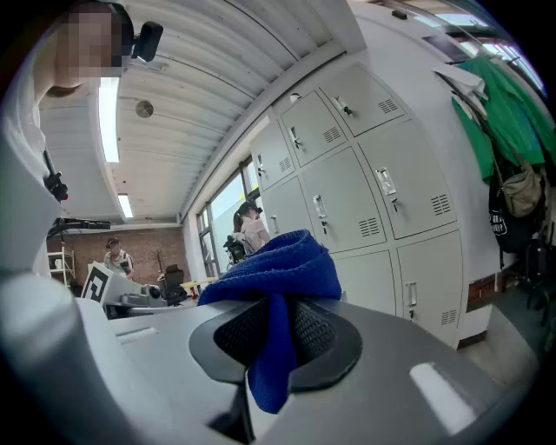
In terms of depth, which comes first from the camera: the lockers @ 365,183 or pixel 291,138? the lockers @ 365,183
Pixel 303,312 further away than pixel 222,203? (yes/no) no
Estimate the camera's range to pixel 287,163. 69.7 cm
What depth would a depth sensor at the camera report for pixel 166,293? 214.9 cm
